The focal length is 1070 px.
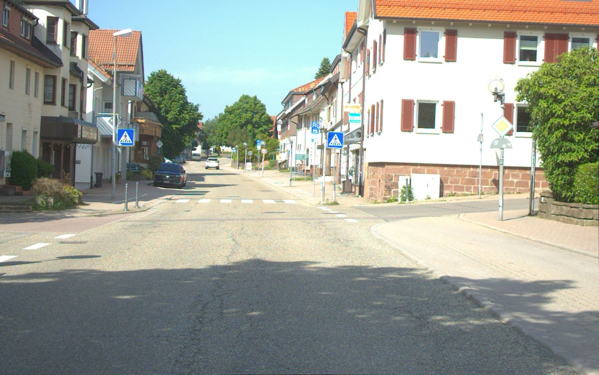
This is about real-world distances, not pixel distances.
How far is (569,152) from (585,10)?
1722 cm

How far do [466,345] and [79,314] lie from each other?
404 cm

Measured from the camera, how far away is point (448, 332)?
1007 centimetres

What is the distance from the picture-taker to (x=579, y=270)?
16141mm

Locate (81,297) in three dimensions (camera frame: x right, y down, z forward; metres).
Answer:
(-2.48, 1.30, 12.29)

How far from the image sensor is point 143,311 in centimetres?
1124

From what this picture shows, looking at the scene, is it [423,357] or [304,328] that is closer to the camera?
[423,357]

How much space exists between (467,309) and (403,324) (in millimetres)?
1405

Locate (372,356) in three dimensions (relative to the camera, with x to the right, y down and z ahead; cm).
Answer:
(62, 140, 874)

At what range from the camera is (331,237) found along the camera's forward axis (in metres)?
23.0

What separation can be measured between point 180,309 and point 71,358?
9.74 feet

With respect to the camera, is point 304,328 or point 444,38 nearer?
point 304,328

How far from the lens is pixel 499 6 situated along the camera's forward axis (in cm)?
4307

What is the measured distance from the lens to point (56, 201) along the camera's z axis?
36664 mm

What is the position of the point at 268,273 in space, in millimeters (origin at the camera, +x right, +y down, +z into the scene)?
(-415, 1264, 15232)

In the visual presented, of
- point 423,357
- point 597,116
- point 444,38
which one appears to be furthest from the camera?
point 444,38

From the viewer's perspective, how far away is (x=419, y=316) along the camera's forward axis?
11041 mm

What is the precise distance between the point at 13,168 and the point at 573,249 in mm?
27070

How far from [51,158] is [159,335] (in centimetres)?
3671

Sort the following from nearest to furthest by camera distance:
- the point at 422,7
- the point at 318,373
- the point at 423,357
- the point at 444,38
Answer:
the point at 318,373, the point at 423,357, the point at 422,7, the point at 444,38

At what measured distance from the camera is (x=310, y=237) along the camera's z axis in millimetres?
22959

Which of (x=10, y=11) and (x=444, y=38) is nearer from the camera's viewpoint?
(x=10, y=11)

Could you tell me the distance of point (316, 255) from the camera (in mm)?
18128
